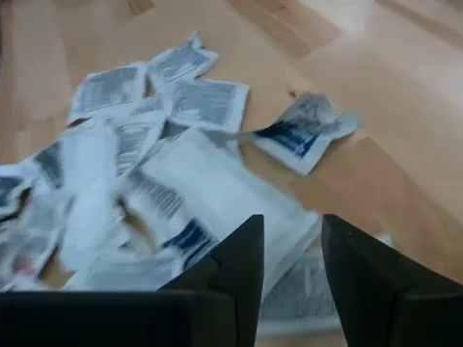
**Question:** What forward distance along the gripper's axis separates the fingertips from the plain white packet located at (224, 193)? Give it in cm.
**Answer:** The fingertips would draw level with the plain white packet located at (224, 193) after a forward move of 3.3 cm.

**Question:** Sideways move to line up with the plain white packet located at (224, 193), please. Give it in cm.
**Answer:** The left-right offset of the plain white packet located at (224, 193) with respect to the end effector is 2.9 cm to the left.

